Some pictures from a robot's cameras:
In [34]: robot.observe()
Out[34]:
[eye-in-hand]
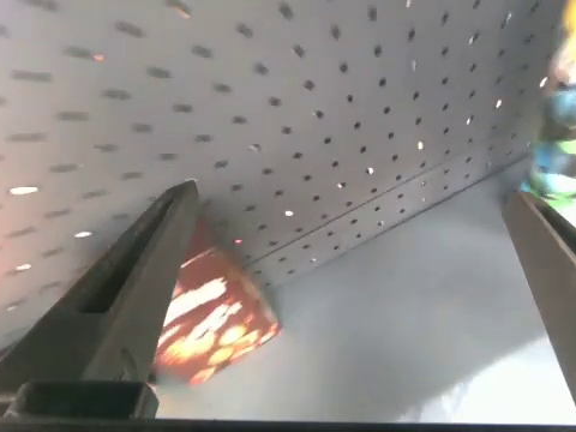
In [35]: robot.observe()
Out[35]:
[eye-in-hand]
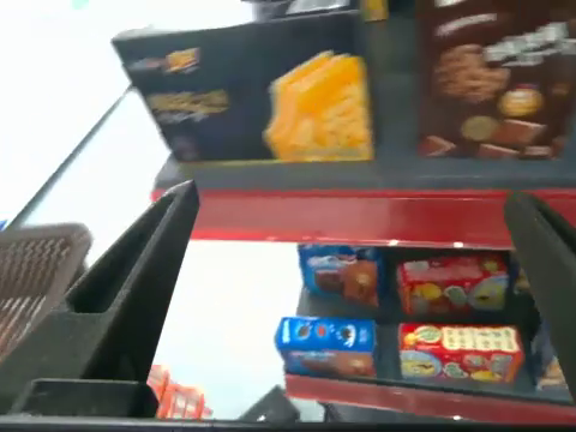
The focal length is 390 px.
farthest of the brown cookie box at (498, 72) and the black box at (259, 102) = the black box
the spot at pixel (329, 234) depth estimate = 287 mm
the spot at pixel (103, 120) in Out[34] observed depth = 223 mm
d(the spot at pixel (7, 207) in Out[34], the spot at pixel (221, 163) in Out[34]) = 124 mm
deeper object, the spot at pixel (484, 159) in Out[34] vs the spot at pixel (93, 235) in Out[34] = the spot at pixel (484, 159) in Out[34]
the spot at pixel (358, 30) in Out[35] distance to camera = 220 mm
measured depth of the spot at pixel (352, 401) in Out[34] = 306 mm
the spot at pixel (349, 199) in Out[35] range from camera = 270 mm
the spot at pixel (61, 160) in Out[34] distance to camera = 229 mm
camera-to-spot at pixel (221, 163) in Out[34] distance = 272 mm
